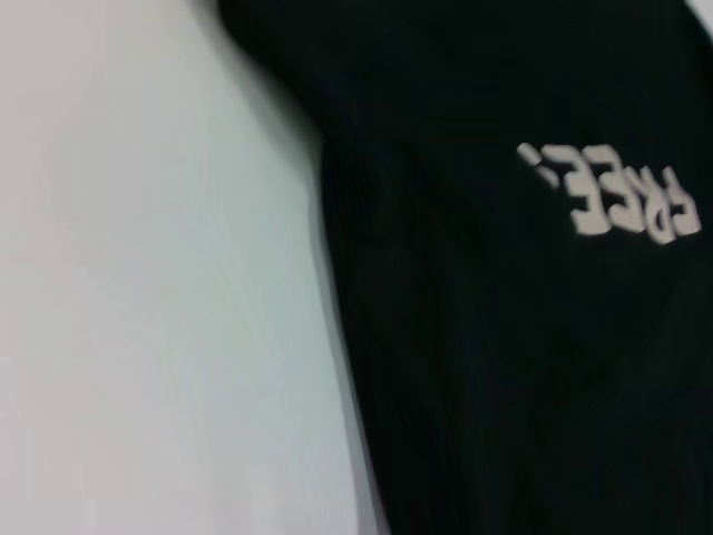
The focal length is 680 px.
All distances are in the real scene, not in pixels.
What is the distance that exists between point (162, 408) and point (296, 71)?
0.13 metres

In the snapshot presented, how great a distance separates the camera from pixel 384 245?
0.24 metres

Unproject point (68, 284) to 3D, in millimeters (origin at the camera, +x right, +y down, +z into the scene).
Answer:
(-72, 3, 176)

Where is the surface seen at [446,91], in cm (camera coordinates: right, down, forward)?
(4.4, -8.2, 31.0)

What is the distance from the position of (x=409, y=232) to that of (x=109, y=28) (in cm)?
12.0

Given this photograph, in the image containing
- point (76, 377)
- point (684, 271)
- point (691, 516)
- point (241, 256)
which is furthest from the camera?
point (684, 271)

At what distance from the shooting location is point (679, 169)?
0.45 meters

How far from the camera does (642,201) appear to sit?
1.289 ft

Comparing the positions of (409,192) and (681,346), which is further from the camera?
(681,346)

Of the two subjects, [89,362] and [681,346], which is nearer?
[89,362]

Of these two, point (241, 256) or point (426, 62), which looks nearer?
point (241, 256)

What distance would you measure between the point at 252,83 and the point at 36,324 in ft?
0.39

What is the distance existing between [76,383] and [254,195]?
86 millimetres

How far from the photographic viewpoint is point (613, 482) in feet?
0.90

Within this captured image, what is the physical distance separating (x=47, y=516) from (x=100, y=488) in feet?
0.04

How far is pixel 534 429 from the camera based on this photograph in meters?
0.26

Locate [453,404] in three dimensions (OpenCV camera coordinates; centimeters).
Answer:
(3.5, 4.5, 22.9)

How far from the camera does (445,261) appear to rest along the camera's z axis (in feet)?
0.83

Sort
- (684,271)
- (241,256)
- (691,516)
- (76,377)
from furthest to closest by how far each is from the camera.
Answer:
(684,271), (691,516), (241,256), (76,377)

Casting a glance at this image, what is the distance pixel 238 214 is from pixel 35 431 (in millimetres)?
90

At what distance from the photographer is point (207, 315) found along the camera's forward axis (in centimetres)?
19.8

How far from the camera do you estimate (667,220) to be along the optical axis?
40.4cm

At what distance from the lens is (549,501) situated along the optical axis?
24.9 centimetres
